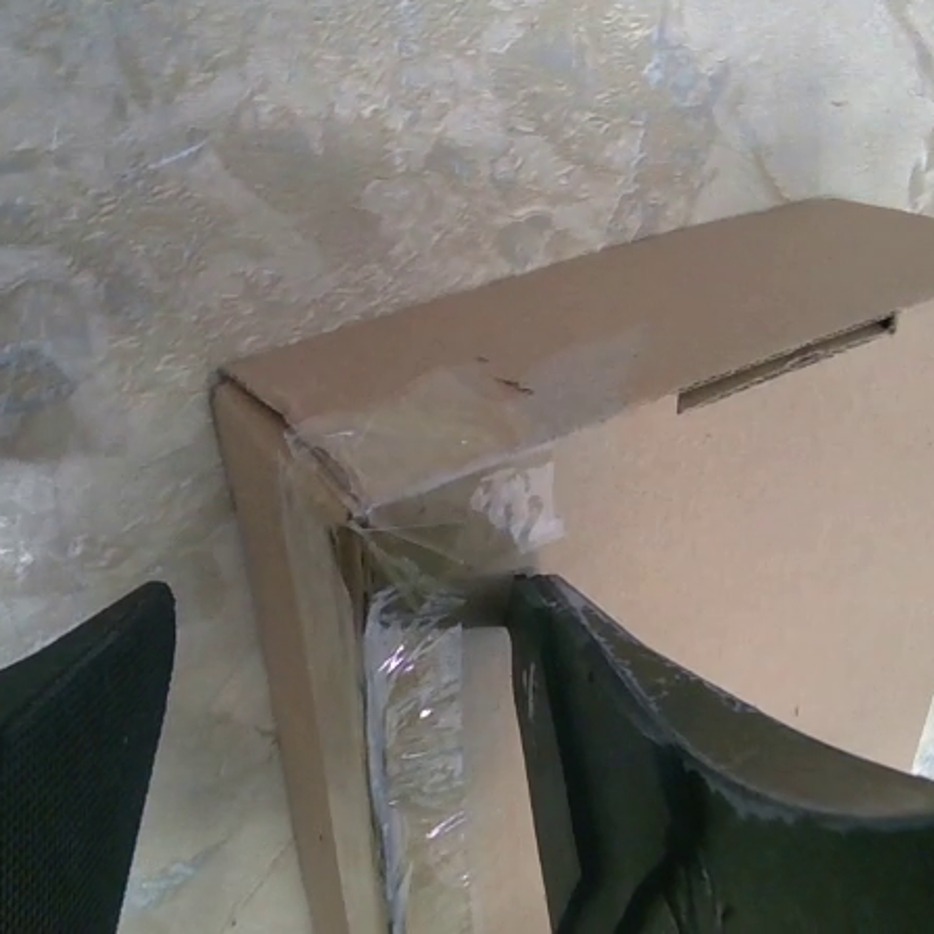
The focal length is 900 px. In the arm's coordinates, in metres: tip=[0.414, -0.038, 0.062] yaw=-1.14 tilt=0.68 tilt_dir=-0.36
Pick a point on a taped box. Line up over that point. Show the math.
Taped box: at (686, 421)
Where the gripper would land: (354, 587)
Error right in the image ~ 0.057 m
Error up in the image ~ 0.023 m
Image right, in the arm's axes = (cos(yaw), sin(yaw)) = (cos(-1.14), sin(-1.14)) = (0.418, -0.909)
Image up, in the arm's axes = (-sin(yaw), cos(yaw)) = (0.909, 0.418)
Move = error right * image right + error up * image up = 0.057 * (0.418, -0.909) + 0.023 * (0.909, 0.418) = (0.045, -0.042) m
New position = tip + move = (0.414, -0.038) + (0.045, -0.042) = (0.459, -0.080) m
Length of the move = sqrt(0.045**2 + (-0.042)**2) = 0.062 m
Lined up to begin with (within 0.02 m)? 0.062 >= 0.02, so no
